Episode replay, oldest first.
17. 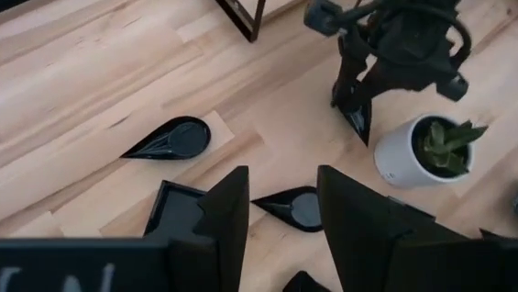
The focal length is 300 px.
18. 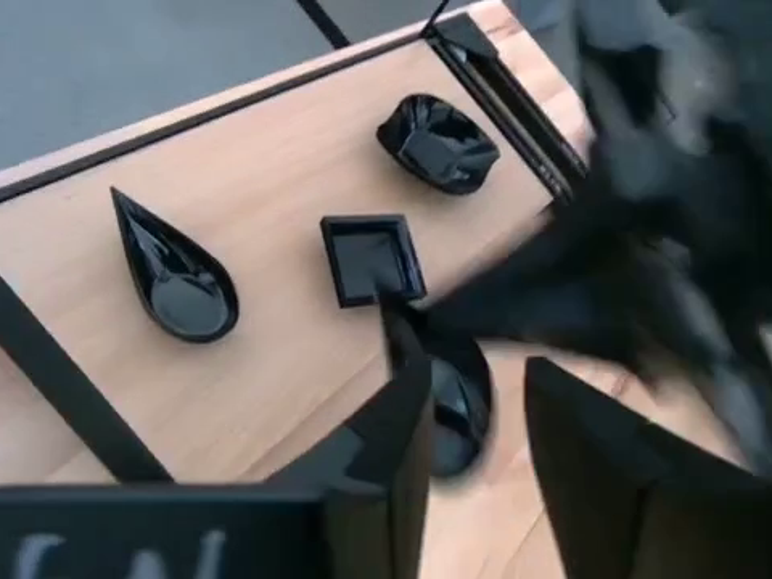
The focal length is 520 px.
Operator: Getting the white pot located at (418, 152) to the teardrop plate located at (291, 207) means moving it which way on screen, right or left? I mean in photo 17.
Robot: left
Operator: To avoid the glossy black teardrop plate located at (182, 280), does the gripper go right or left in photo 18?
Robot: right
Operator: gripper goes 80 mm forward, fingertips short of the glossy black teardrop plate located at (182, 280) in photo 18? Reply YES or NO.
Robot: YES
